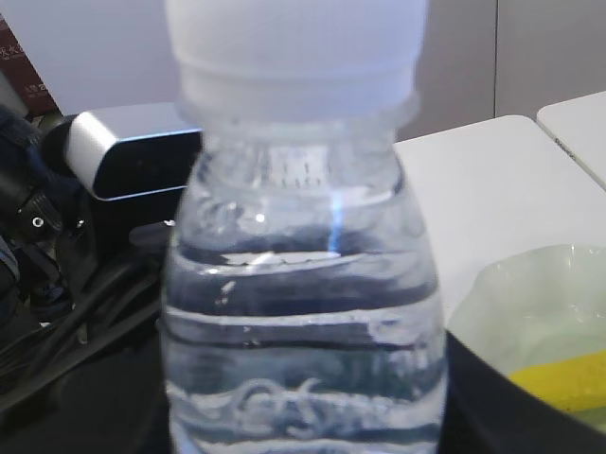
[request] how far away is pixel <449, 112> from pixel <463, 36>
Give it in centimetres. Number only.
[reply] 21.4
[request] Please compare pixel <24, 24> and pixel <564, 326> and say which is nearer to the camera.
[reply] pixel <564, 326>
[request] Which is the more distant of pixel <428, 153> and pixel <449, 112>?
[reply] pixel <449, 112>
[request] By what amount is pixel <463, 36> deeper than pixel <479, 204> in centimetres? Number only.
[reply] 61.1
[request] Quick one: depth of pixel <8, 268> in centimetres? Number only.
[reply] 47.1
